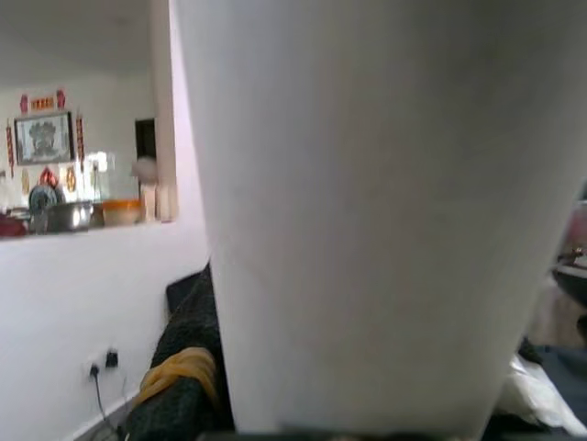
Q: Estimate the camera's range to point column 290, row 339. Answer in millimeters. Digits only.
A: 60
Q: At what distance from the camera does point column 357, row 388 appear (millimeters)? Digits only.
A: 61
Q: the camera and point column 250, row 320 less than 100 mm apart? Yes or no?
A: yes
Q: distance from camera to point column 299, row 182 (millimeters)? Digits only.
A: 50
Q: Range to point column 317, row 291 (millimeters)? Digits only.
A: 55
